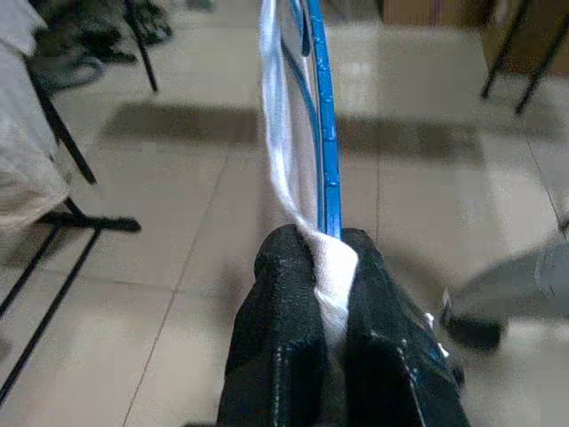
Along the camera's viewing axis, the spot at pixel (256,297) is 0.07 metres out.
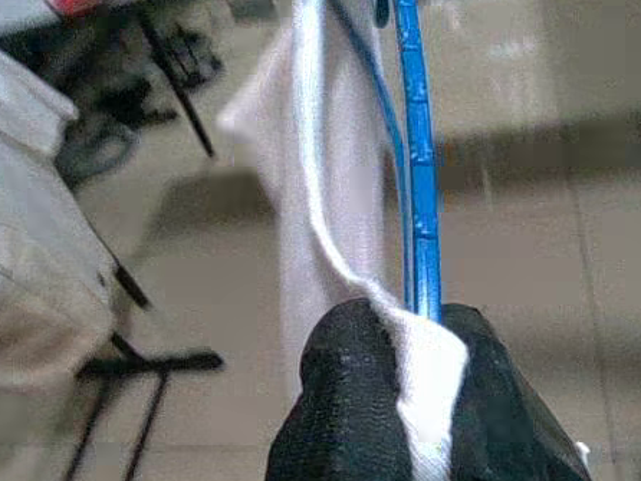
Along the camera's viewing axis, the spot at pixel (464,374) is 0.07 metres out.
